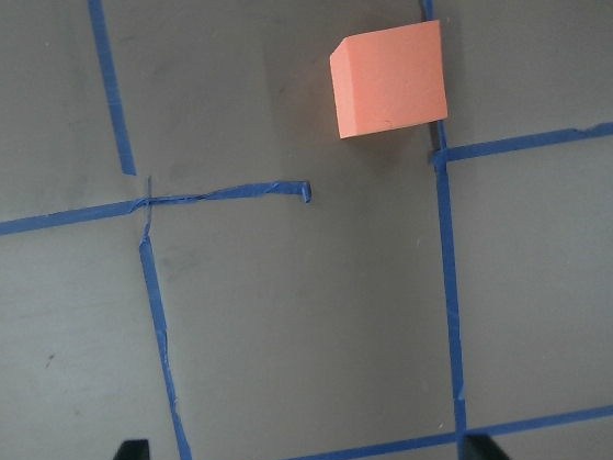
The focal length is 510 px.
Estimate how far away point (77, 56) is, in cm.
37.4
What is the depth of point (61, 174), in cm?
39.1
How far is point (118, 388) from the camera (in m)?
0.428
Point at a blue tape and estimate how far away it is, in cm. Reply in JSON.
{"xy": [106, 70], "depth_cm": 37.6}
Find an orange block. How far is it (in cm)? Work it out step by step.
Position in the image: (387, 71)
Endpoints: (334, 89), (440, 69)
Size in the image = √((440 − 334)² + (89 − 69)²) = 108 px
Physical size ≈ 7.5 cm
Depth = focal length × physical size ÷ size in the image = 510 × 7.5 ÷ 108 = 35.4 cm
